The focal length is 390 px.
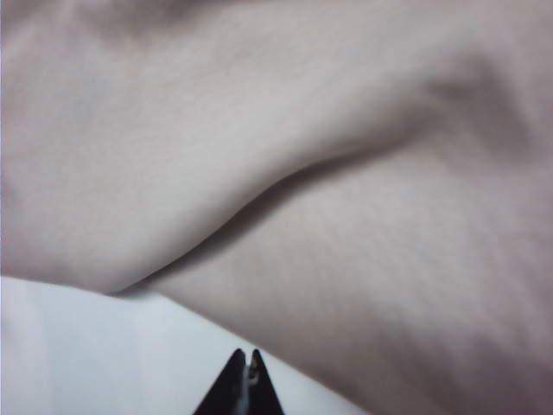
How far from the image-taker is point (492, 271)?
0.419ft

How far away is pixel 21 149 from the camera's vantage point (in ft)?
0.83

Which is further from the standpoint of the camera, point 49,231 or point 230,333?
point 49,231

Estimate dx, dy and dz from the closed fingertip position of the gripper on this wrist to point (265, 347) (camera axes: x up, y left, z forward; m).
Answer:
(-0.025, -0.002, 0.078)

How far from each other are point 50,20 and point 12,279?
17.5cm

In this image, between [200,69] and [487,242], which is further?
[200,69]

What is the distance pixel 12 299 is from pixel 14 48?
6.66 inches

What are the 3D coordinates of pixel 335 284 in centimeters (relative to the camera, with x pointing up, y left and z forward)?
(-3.1, -2.1, 15.5)

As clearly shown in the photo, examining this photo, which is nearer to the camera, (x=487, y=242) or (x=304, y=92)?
(x=487, y=242)

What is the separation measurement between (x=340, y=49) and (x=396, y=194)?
58mm

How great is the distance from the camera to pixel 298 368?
166mm

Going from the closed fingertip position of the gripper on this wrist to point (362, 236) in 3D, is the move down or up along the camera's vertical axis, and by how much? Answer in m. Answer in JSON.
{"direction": "up", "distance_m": 0.026}

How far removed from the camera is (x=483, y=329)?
0.13 meters

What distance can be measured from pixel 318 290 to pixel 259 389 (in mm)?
80

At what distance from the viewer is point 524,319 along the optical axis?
124 millimetres

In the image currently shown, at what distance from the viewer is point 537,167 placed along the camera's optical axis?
0.393 ft

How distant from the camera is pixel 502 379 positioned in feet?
0.42

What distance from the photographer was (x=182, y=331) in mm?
197

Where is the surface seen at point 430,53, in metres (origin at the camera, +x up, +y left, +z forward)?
(0.051, -0.050, 0.132)

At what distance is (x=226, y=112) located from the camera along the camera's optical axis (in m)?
0.17

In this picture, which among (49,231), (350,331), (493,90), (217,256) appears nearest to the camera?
(493,90)

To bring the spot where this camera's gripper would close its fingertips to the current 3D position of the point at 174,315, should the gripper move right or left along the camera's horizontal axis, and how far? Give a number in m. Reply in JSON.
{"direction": "left", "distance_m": 0.045}

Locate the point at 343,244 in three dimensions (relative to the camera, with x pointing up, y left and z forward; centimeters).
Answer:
(-1.5, -2.4, 15.2)

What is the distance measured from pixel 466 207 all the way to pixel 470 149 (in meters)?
0.02

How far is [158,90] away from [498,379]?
18.5 cm

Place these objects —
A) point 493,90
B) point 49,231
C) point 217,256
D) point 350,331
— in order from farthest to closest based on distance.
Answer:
point 49,231
point 217,256
point 350,331
point 493,90

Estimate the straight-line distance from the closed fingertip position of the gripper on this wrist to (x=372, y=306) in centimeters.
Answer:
6.8
